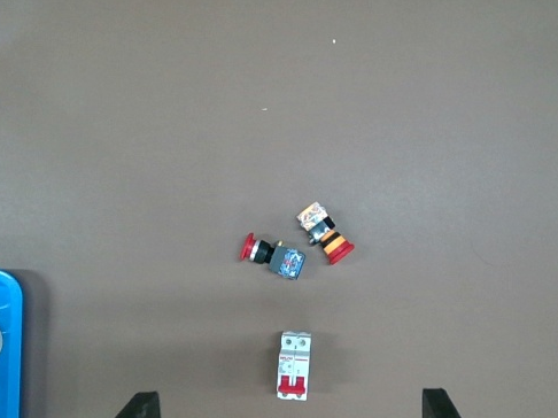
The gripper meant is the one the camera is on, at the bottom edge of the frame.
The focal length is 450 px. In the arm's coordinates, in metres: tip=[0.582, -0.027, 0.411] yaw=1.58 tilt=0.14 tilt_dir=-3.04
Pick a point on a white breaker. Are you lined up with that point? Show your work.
White breaker: at (293, 363)
Where the gripper would land: (313, 289)
Gap right in the picture: about -0.024 m
Gap up in the picture: about -0.080 m
Picture right, in the arm's axes = (cos(yaw), sin(yaw)) = (cos(1.58), sin(1.58)) = (-0.009, 1.000)
Picture up, in the arm's axes = (-sin(yaw), cos(yaw)) = (-1.000, -0.009)
Move = gap right * picture right + gap up * picture up = -0.024 * (-0.009, 1.000) + (-0.080) * (-1.000, -0.009) = (0.080, -0.023) m
Goal = tip + move = (0.582, -0.027) + (0.080, -0.023) = (0.662, -0.050) m
Length of the move = sqrt(0.080^2 + (-0.023)^2) = 0.083 m
Lined up (within 0.02 m)? 0.083 >= 0.02, so no
